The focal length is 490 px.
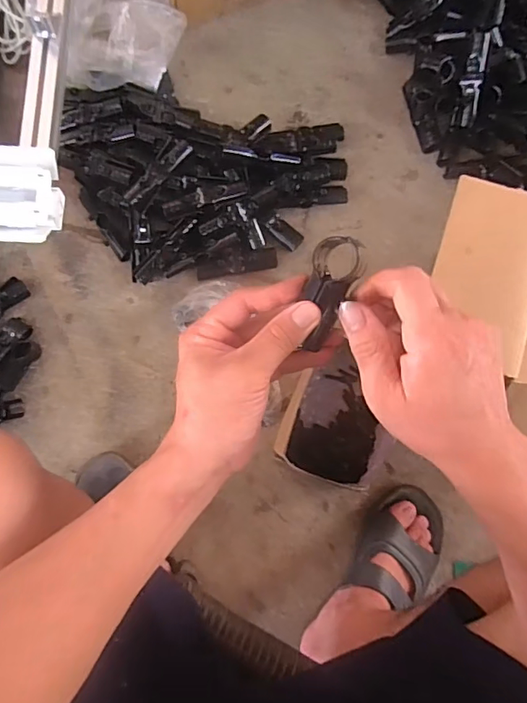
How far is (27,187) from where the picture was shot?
1.868 feet

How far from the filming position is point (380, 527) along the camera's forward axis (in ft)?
2.36

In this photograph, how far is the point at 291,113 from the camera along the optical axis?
0.85m

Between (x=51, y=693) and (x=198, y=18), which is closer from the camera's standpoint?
(x=51, y=693)

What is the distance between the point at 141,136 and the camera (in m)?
0.79

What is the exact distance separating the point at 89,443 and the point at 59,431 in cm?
5.1

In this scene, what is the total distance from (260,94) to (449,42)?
32.3 centimetres

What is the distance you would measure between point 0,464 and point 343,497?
0.53 m

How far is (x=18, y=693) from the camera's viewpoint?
0.29m

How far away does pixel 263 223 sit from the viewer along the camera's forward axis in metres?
0.79

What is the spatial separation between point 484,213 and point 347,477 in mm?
414

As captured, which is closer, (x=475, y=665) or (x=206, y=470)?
(x=206, y=470)

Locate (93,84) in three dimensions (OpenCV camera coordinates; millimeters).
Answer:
(-279, -438, 764)

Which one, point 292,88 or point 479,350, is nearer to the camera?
point 479,350

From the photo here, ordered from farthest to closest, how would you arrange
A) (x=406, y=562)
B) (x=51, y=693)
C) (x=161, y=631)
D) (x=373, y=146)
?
1. (x=373, y=146)
2. (x=406, y=562)
3. (x=161, y=631)
4. (x=51, y=693)

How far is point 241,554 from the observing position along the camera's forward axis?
0.74m

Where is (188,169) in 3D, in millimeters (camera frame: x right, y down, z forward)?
(-119, -286, 754)

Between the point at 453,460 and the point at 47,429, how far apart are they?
0.59 metres

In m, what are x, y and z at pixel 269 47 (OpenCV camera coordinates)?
(0.009, -0.565, 0.891)

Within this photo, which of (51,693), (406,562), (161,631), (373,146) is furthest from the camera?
(373,146)

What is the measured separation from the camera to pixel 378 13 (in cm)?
90.7

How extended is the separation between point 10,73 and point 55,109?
0.881 feet

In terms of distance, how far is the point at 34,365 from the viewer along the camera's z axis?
29.17 inches
